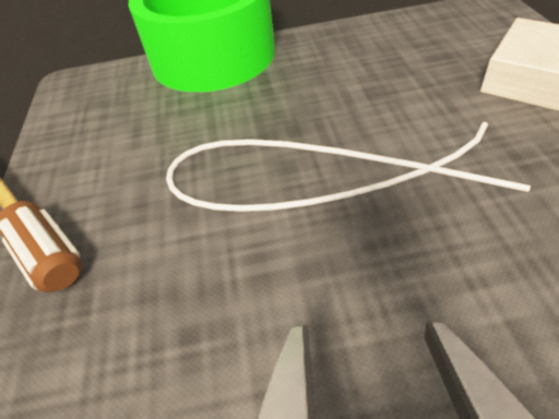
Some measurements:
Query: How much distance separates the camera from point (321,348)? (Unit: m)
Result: ~0.162 meters
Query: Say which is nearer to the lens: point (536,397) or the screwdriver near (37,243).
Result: point (536,397)
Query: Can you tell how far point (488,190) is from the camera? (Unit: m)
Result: ~0.206 meters
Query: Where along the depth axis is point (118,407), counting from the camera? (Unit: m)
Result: ~0.154 meters
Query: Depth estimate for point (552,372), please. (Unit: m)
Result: ~0.148 meters
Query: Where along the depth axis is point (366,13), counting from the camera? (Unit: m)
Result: ~0.341 meters
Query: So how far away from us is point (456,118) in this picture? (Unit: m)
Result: ~0.243 meters
